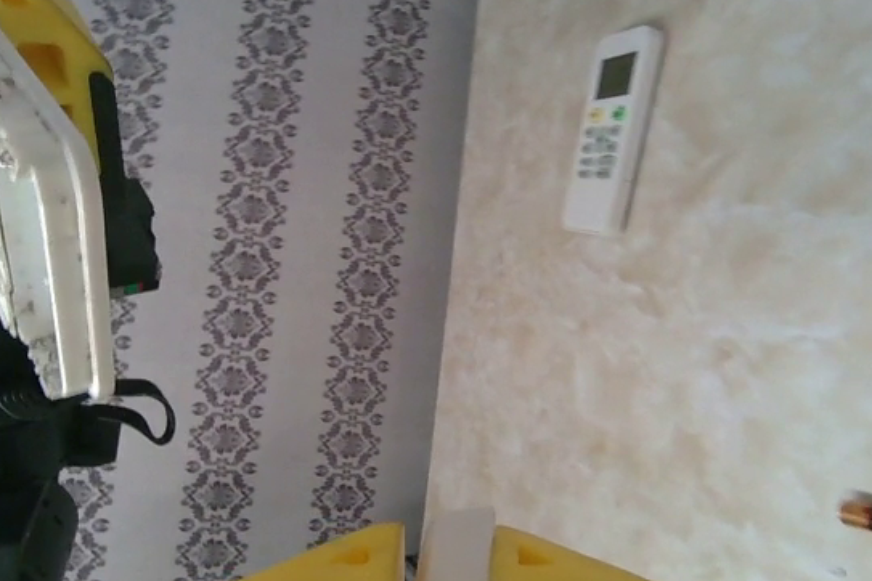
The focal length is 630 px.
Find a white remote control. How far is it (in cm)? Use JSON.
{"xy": [627, 65], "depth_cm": 40.1}
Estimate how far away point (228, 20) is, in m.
0.65
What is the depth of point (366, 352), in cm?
70.4
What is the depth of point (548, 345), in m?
0.48
